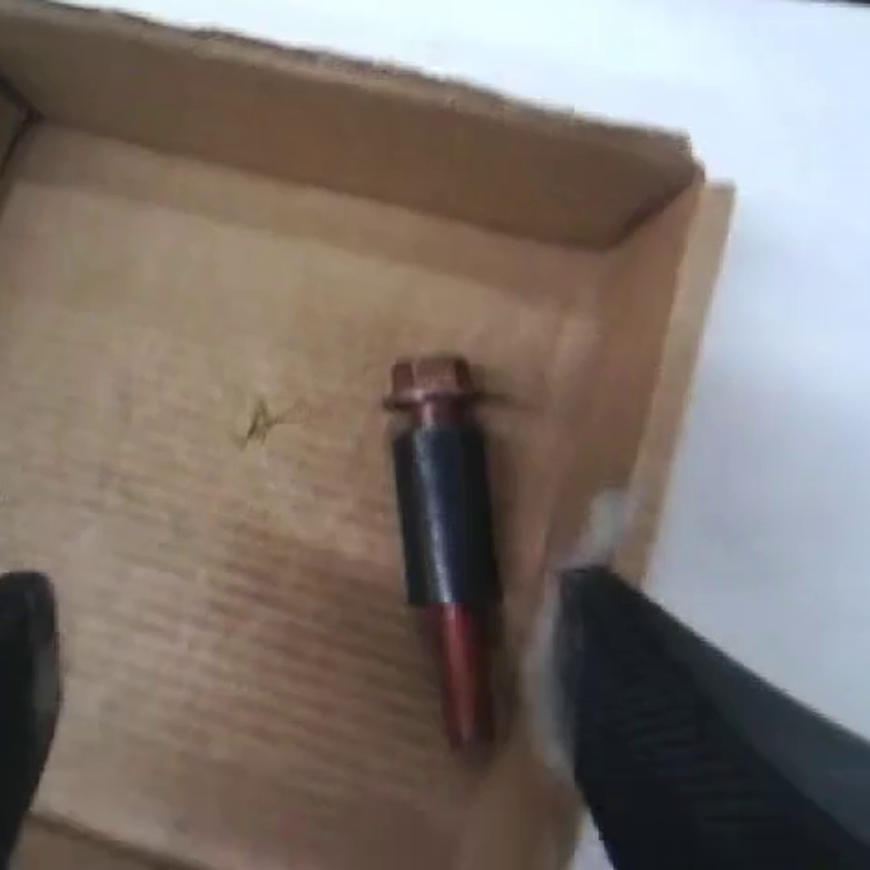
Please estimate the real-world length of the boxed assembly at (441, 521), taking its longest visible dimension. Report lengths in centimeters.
7.2 centimeters, roughly.

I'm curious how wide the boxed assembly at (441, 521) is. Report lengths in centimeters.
I'd estimate 1.7 centimeters.

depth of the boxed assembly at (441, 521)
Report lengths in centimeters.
Maybe 16.8 centimeters.

